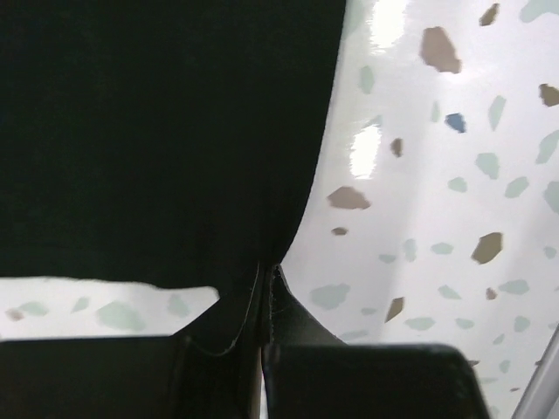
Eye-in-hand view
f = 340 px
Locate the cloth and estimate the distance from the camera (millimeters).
<166, 131>, 154 millimeters
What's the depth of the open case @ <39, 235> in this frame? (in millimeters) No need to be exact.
no open case visible
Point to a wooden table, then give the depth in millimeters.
no wooden table in this image
